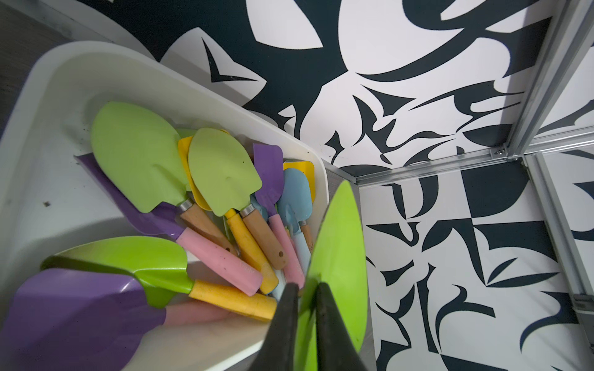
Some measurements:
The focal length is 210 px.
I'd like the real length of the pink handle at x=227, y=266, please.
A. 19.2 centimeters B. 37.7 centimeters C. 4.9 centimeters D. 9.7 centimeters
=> D
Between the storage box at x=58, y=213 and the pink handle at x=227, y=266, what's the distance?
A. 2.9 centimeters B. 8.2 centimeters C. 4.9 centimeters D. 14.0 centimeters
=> D
